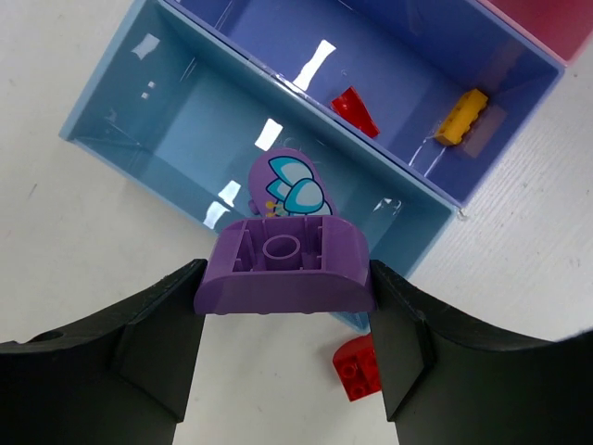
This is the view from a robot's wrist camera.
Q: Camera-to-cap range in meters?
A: no cap visible
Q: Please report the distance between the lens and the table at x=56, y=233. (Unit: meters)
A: 0.237
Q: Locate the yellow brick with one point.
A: x=462, y=117
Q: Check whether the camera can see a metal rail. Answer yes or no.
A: no
